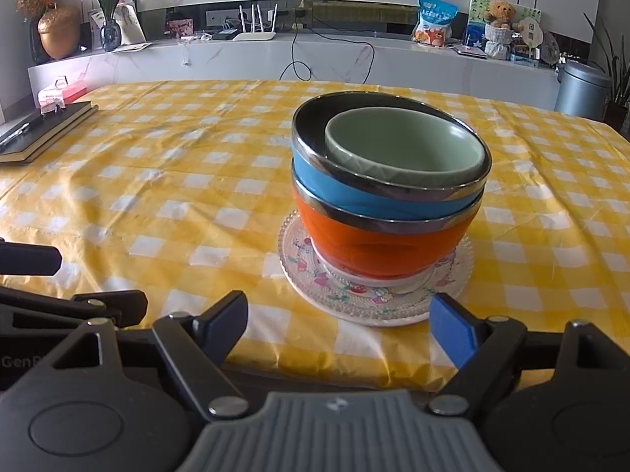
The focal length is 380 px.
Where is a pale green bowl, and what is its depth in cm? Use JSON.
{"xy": [386, 143], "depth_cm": 25.9}
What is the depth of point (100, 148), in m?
0.456
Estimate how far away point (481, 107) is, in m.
0.642
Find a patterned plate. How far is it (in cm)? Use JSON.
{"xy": [344, 299], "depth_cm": 25.0}
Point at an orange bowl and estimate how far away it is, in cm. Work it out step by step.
Pixel: (372, 254)
Edges: (306, 228), (461, 239)
Apparent span = √((461 - 306)² + (239 - 228)²) = 155 px
Actual span ≈ 9.7 cm
Distance = focal length · actual span / apparent span = 380 · 9.7 / 155 = 23.8 cm
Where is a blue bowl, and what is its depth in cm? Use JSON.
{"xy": [352, 200], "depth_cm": 19.6}
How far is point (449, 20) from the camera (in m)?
1.659
